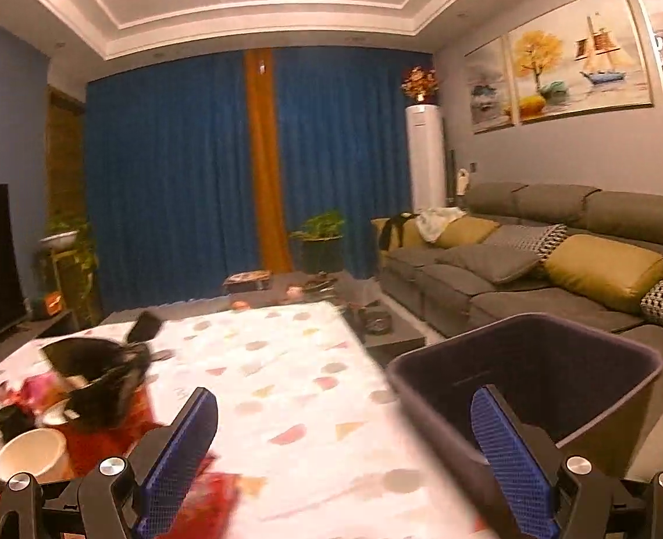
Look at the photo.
1. What's the 3D distance pixel column 150, row 274 to pixel column 375, row 124?
2.58m
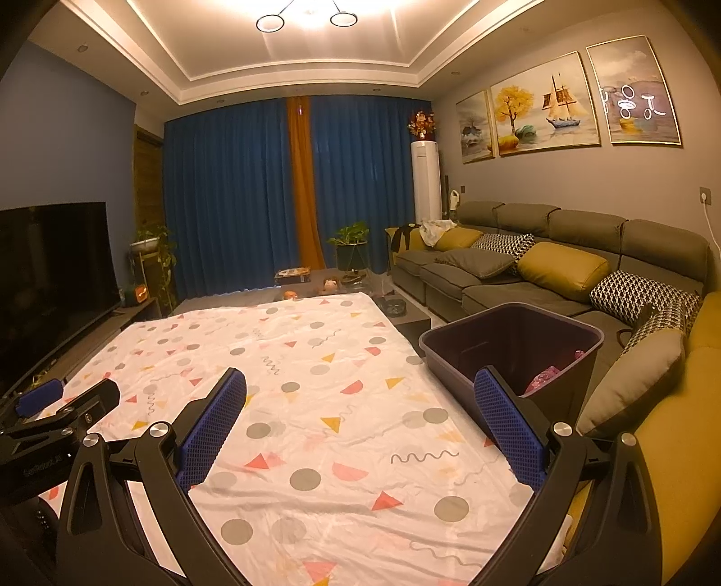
2. What's the 3D distance pixel column 498, row 383 to pixel column 591, row 344?
0.35m
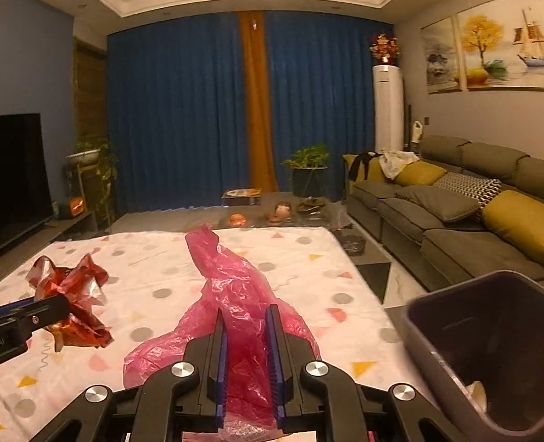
3. What's the 3D distance pixel column 130, row 176 to pixel column 322, row 82?
2.50m
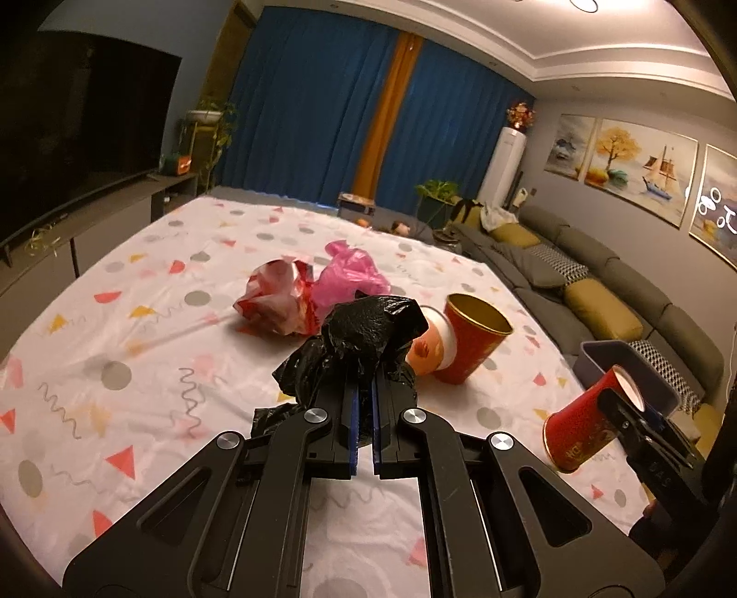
4. What's the 3D distance pixel column 362, row 52 to pixel column 305, row 73?
0.68m
